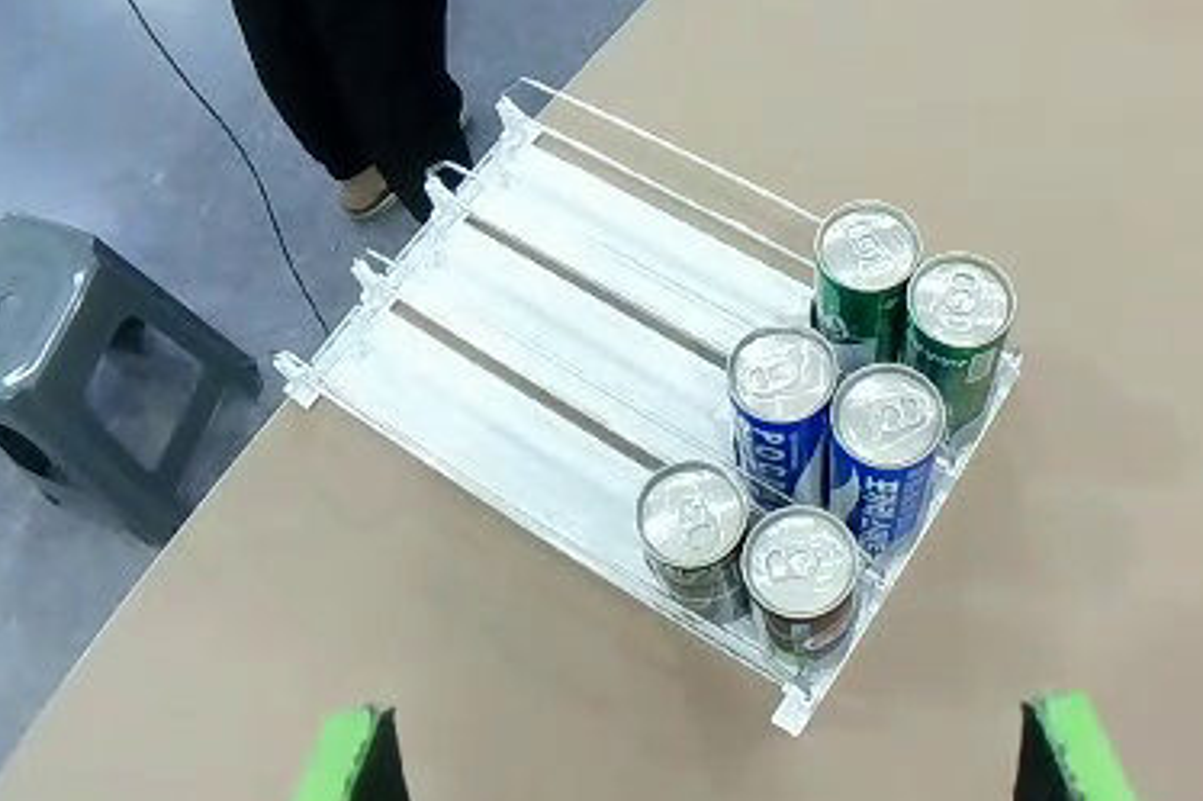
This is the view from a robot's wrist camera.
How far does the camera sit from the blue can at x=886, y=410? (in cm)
Approximately 51.5 centimetres
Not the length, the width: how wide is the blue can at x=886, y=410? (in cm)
Approximately 4.4 centimetres
